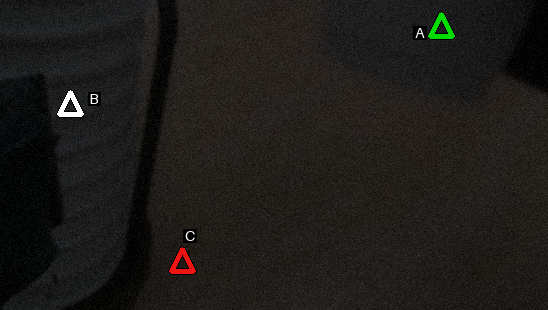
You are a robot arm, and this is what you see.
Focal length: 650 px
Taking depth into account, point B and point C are 0.116 m apart.
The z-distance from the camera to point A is 0.188 m.
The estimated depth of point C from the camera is 0.303 m.
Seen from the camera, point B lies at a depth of 0.208 m.
